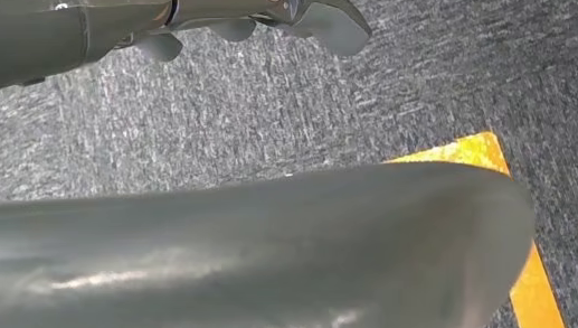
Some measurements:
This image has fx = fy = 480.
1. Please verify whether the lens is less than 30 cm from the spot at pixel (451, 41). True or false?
False
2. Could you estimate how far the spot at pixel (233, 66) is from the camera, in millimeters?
730 mm
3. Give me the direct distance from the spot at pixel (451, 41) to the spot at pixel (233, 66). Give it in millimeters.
304 mm
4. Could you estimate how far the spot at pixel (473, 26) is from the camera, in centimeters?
65 cm
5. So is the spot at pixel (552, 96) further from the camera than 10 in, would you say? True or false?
True
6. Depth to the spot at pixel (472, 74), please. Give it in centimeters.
64 cm
